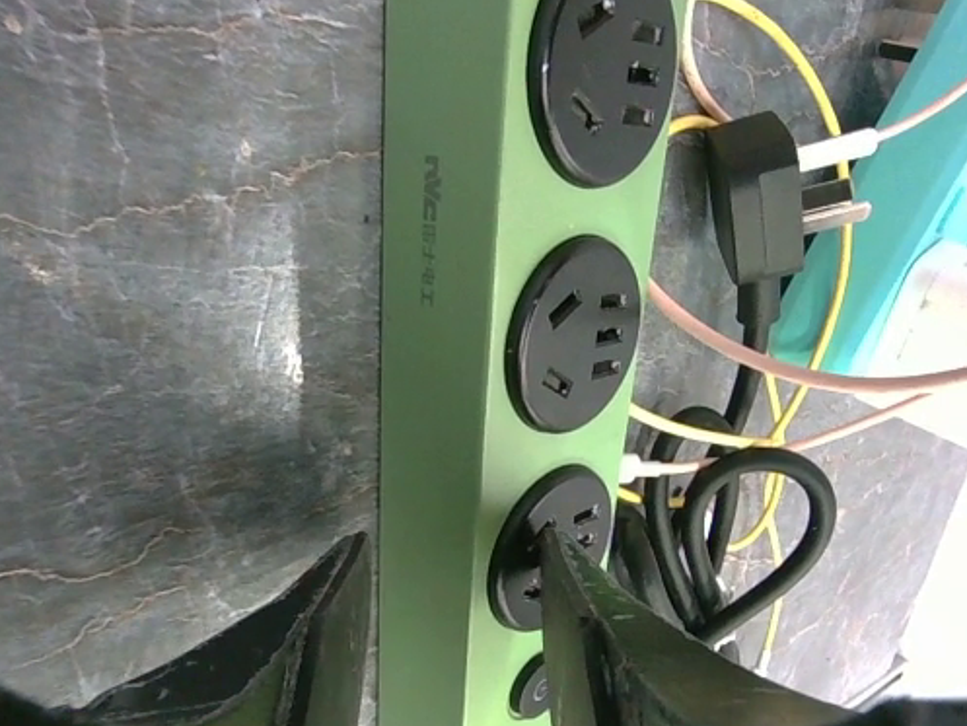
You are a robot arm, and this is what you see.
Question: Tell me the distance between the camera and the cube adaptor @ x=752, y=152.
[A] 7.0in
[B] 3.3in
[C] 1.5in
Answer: A

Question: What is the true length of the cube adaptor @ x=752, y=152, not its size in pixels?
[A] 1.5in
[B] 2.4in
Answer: A

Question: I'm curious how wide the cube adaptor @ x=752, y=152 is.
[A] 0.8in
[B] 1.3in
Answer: A

